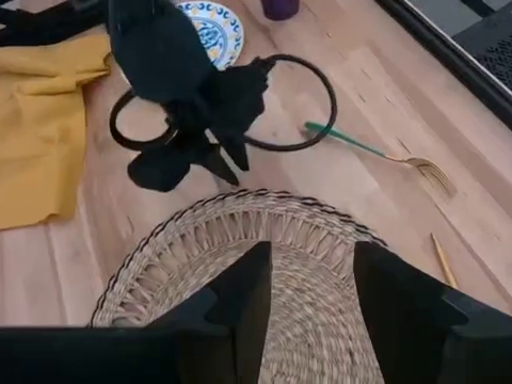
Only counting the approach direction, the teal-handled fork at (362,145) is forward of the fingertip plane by 341 mm.
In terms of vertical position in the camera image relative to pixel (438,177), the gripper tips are further down.
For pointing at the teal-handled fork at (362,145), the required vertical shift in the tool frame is down.
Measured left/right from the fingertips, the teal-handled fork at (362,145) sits 95 mm to the right.
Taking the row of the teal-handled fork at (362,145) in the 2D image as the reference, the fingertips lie below it.
